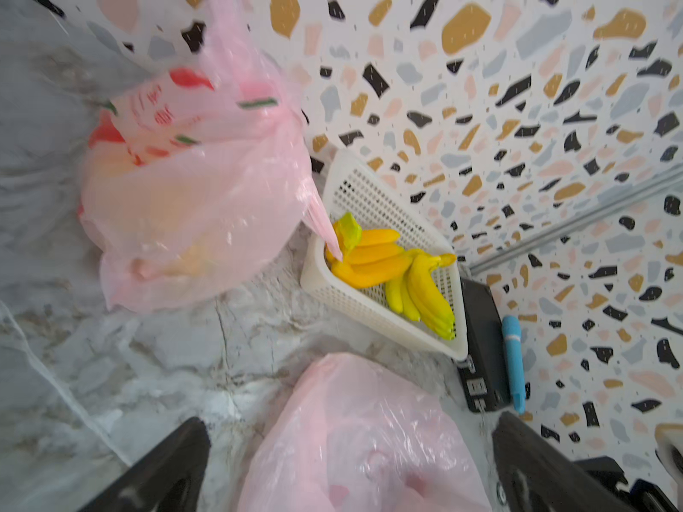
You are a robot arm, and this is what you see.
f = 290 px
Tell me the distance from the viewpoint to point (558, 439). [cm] 68.4 cm
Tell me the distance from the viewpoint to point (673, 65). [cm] 45.5 cm
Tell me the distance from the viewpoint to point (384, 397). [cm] 47.4 cm
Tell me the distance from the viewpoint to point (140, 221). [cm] 22.6 cm
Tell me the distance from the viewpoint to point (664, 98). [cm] 49.9 cm
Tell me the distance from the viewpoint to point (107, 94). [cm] 37.8 cm
